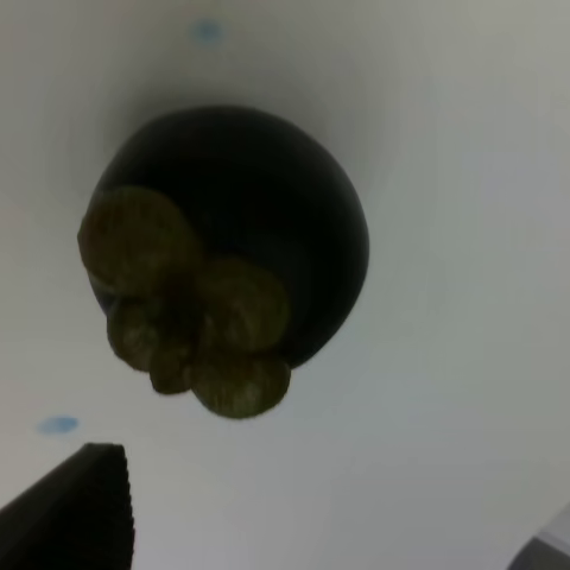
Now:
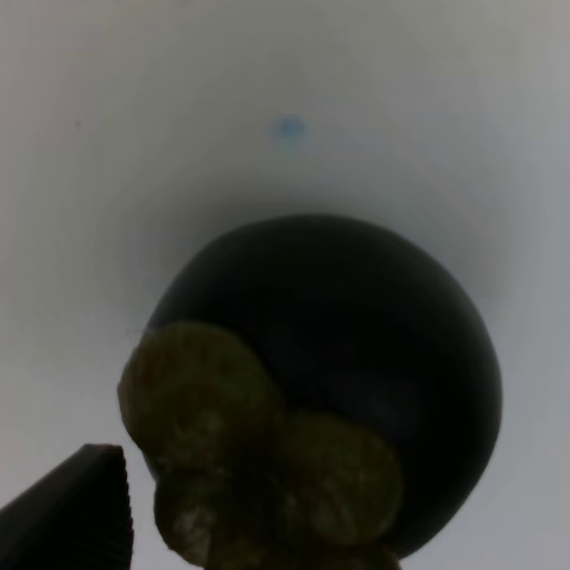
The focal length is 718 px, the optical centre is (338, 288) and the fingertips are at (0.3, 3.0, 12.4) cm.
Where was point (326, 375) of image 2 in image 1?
[238, 230]
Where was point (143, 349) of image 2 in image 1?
[97, 206]
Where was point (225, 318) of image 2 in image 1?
[161, 185]
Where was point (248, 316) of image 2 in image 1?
[179, 185]
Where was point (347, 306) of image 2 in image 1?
[254, 181]
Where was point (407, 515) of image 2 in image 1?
[297, 334]
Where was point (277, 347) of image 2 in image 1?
[201, 208]
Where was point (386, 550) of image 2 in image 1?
[281, 361]
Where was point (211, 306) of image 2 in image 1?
[147, 176]
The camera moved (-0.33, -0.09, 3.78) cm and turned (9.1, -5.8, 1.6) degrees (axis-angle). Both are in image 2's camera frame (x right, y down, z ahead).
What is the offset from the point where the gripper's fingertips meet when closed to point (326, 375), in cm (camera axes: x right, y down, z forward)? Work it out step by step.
Same point in image 1: (238, 230)
Lens distortion: small
Without the rotation = (238, 230) rotated by (-9.1, 5.8, -1.6) degrees = (311, 346)
Parallax in y = 346 − 375 = -29 px
Pixels from centre = 346 − 288 = 58 px
Depth = (focal length × move down − pixels from centre × move ahead) ÷ parallax = (718 × (-0.09) − 58 × 3.78) ÷ (-29) = (-64.62 − 219.24) ÷ (-29) = -283.86 ÷ (-29) = 9.8 cm
Right of the camera = (x − centre x) × depth ÷ focal length = (326 − 338) × 9.8 ÷ 718 = -0.2 cm
Down from the camera = (y − centre y) × depth ÷ focal length = (375 − 288) × 9.8 ÷ 718 = 1.2 cm
From the fingertips = (right, down, depth) − fingertips = (-0.2, 1.2, 9.8) − (0.3, 3.0, 12.4) = (-0.5, -1.8, -2.6) cm
Between the fingers? no
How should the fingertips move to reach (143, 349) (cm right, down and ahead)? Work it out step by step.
Same point in image 1: (97, 206)
Lens distortion: small
Without the rotation = (97, 206) rotated by (-9.1, 5.8, -1.6) degrees = (176, 327)
Parallax in x = 176 − 143 = 33 px
Pixels from centre = 176 − 338 = -162 px
Depth = (focal length × move right − pixels from centre × move ahead) ÷ parallax = (718 × (-0.33) − (-162) × 3.78) ÷ 33 = (-236.94 − (-612.36)) ÷ 33 = 375.42 ÷ 33 = 11.4 cm
Right of the camera = (x − centre x) × depth ÷ focal length = (143 − 338) × 11.4 ÷ 718 = -3.1 cm
Down from the camera = (y − centre y) × depth ÷ focal length = (349 − 288) × 11.4 ÷ 718 = 1.0 cm
From the fingertips = (right, down, depth) − fingertips = (-3.1, 1.0, 11.4) − (0.3, 3.0, 12.4) = (-3.4, -2.0, -1.0) cm
Between the fingers? no
